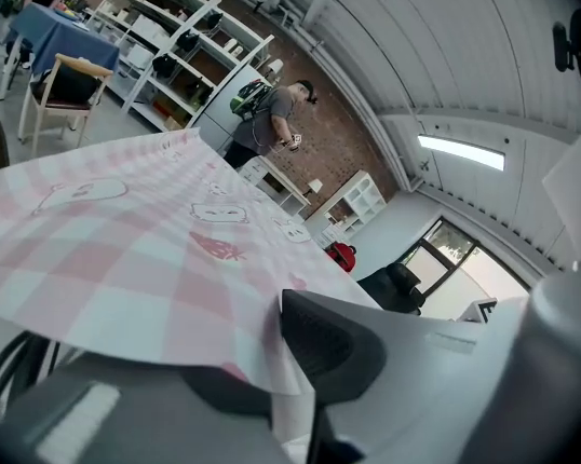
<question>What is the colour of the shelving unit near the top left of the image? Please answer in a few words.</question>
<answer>It is white.</answer>
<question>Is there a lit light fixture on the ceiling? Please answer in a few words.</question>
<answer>Yes, there is.</answer>
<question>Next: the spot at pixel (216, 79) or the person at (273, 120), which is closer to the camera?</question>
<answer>the person at (273, 120)</answer>
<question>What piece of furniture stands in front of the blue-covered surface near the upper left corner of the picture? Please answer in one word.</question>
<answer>Chair</answer>
